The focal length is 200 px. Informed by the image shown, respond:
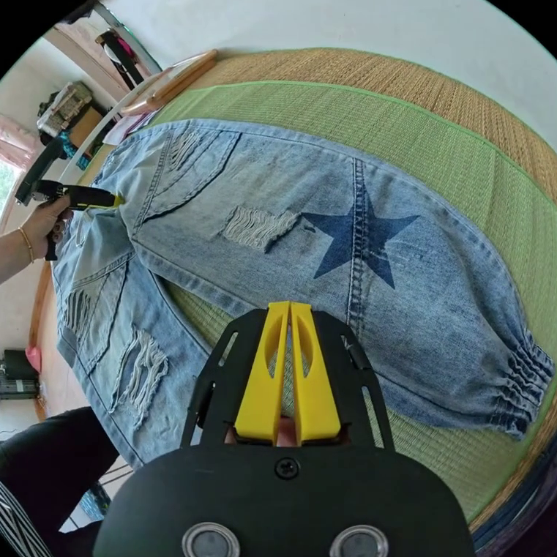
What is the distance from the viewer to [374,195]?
23.1 cm

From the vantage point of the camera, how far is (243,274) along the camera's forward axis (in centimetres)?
25.2

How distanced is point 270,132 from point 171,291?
30.9cm

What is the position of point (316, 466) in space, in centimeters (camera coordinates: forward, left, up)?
(3.8, -0.9, -4.7)

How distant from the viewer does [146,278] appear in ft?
1.001

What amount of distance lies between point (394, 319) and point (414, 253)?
0.073 meters

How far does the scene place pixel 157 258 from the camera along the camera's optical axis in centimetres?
27.5

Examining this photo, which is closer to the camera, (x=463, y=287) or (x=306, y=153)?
(x=463, y=287)

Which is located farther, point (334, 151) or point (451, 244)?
point (334, 151)

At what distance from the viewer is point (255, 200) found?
285mm

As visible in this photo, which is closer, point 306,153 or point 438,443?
point 438,443

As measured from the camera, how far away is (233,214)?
286 millimetres

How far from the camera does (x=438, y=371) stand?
15.2 cm

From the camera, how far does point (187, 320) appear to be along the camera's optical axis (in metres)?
0.255

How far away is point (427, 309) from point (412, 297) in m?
0.020

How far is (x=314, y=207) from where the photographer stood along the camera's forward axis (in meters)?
0.254

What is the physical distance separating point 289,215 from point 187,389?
0.857 feet

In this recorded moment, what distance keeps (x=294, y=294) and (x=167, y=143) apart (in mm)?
476

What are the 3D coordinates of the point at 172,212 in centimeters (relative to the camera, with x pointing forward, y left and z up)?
(31.7, 17.7, 11.5)

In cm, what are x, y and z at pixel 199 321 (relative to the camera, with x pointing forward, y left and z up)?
(25.3, 10.3, -5.3)

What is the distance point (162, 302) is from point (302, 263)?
211 mm
